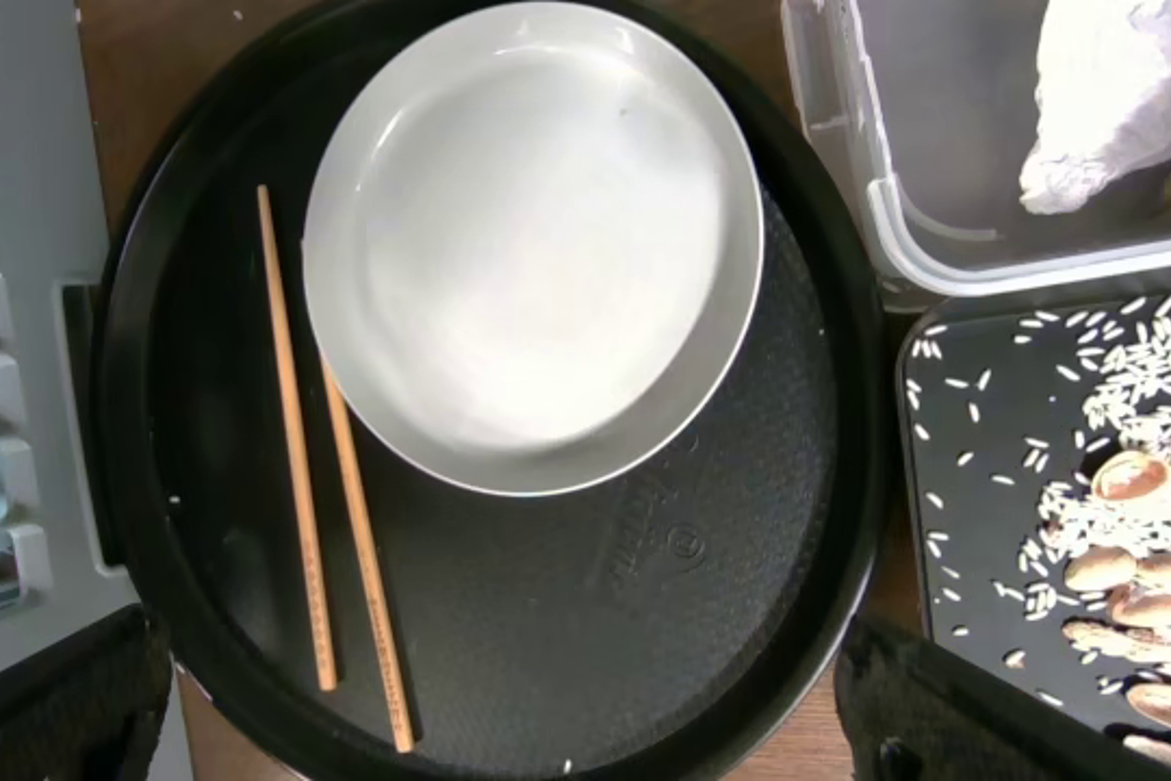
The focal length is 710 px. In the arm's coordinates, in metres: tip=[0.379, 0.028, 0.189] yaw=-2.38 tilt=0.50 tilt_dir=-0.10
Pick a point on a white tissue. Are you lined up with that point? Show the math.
White tissue: at (1120, 44)
Going straight down, the gripper lands at: (670, 453)
Error right in the picture: about 0.127 m
Error up in the picture: about 0.129 m
Picture right, in the arm's axes = (cos(yaw), sin(yaw)) = (cos(-2.38), sin(-2.38)) = (-0.724, -0.690)
Picture up, in the arm's axes = (-sin(yaw), cos(yaw)) = (0.690, -0.724)
Move = error right * picture right + error up * picture up = 0.127 * (-0.724, -0.690) + 0.129 * (0.690, -0.724) = (-0.003, -0.181) m
New position = tip + move = (0.379, 0.028) + (-0.003, -0.181) = (0.376, -0.153) m
Length of the move = sqrt((-0.003)^2 + (-0.181)^2) = 0.181 m
Lined up (within 0.02 m)? 0.181 >= 0.02, so no
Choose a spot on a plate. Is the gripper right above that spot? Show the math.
Plate: at (532, 231)
Going straight down, the gripper lands at: (670, 453)
Error right in the picture: about -0.057 m
Error up in the picture: about 0.089 m
Picture right, in the arm's axes = (cos(yaw), sin(yaw)) = (cos(-2.38), sin(-2.38)) = (-0.724, -0.690)
Picture up, in the arm's axes = (-sin(yaw), cos(yaw)) = (0.690, -0.724)
Move = error right * picture right + error up * picture up = -0.057 * (-0.724, -0.690) + 0.089 * (0.690, -0.724) = (0.103, -0.025) m
New position = tip + move = (0.379, 0.028) + (0.103, -0.025) = (0.482, 0.003) m
Length of the move = sqrt(0.103^2 + (-0.025)^2) = 0.106 m
Lined up (within 0.02 m)? 0.106 >= 0.02, so no
